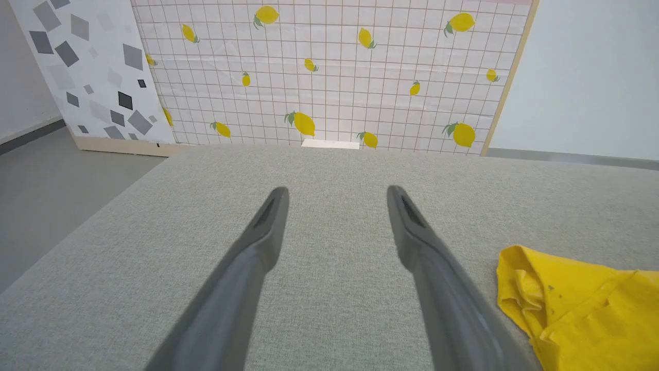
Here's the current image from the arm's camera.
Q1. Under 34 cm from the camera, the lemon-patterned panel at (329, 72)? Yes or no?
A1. no

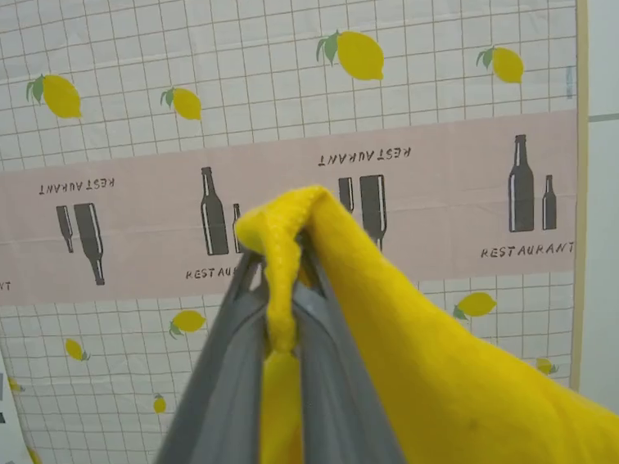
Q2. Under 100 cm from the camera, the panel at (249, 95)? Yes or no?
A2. yes

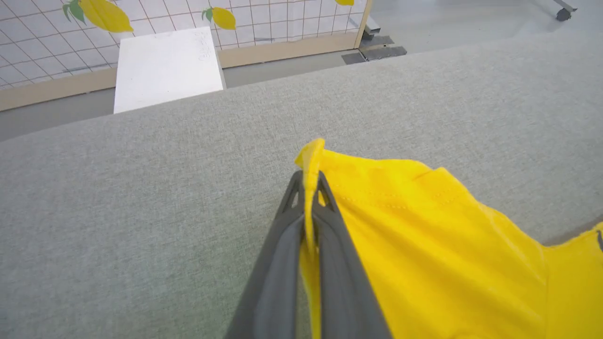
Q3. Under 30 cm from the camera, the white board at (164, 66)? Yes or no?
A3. no

